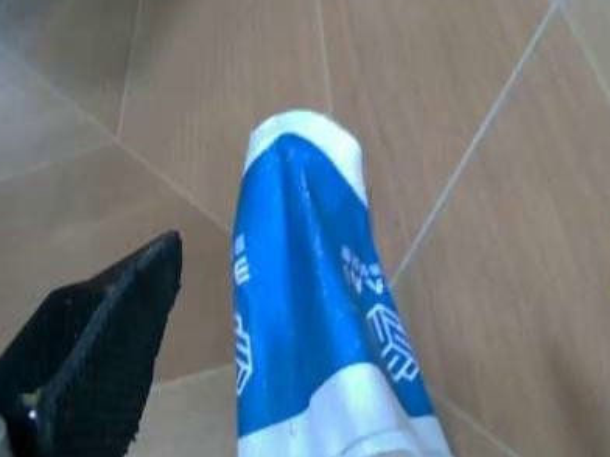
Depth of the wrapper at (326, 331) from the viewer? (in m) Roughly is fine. Approximately 0.17 m.
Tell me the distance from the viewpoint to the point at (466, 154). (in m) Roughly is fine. Approximately 0.27 m.
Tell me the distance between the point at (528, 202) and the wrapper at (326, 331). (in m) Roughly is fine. Approximately 0.13 m.
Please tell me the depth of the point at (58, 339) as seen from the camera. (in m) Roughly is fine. Approximately 0.09 m.
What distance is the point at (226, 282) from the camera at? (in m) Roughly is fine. Approximately 0.27 m.
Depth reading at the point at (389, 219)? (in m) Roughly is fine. Approximately 0.26 m.
